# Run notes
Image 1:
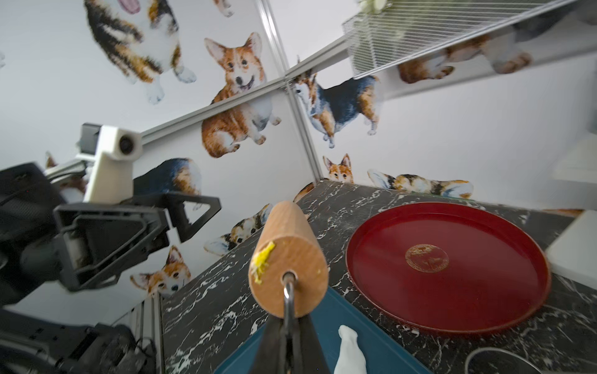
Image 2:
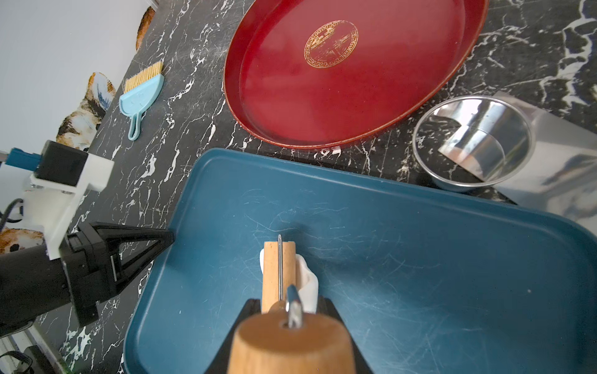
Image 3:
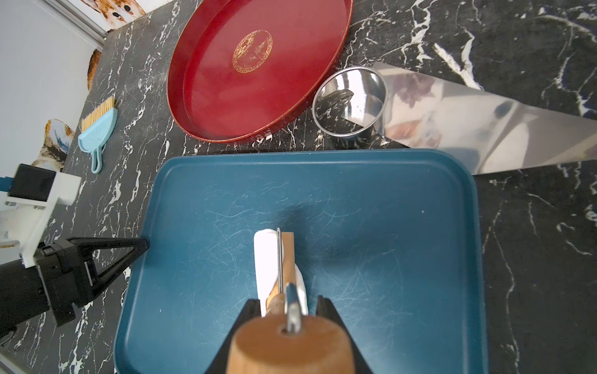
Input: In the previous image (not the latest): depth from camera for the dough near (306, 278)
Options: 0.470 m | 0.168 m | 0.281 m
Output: 0.168 m
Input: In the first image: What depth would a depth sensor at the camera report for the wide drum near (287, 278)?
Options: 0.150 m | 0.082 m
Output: 0.082 m
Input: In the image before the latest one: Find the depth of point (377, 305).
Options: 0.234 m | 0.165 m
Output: 0.165 m
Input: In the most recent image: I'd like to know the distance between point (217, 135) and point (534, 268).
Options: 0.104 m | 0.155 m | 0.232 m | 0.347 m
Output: 0.347 m
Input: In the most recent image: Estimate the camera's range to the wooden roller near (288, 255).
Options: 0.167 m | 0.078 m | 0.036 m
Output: 0.167 m
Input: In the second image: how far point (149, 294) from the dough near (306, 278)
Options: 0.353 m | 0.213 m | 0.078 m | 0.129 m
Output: 0.213 m
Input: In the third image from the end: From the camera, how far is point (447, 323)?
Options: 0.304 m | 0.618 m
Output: 0.304 m
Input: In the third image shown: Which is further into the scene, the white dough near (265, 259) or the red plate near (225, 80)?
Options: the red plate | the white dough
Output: the red plate
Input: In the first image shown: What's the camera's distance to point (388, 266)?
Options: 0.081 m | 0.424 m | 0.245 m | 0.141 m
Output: 0.424 m
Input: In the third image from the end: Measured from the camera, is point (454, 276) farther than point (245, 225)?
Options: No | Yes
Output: No
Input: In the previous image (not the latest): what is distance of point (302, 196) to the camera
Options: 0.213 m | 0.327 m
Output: 0.213 m
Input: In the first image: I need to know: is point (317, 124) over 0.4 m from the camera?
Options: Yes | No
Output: Yes
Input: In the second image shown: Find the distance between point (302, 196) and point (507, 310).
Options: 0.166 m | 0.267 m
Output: 0.166 m
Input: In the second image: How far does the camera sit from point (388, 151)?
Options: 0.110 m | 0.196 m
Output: 0.196 m
